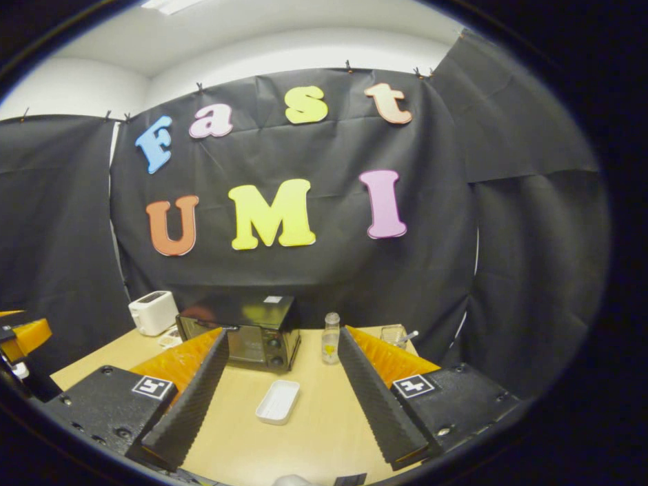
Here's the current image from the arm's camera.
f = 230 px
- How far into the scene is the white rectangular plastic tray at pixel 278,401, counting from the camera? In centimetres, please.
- 38.4 cm
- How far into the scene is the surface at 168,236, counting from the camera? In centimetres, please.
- 87.5 cm
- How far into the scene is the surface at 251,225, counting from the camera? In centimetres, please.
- 88.7 cm
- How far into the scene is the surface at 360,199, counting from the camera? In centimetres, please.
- 87.1 cm
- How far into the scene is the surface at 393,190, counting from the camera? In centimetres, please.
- 86.2 cm
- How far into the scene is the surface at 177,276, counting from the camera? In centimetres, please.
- 88.7 cm
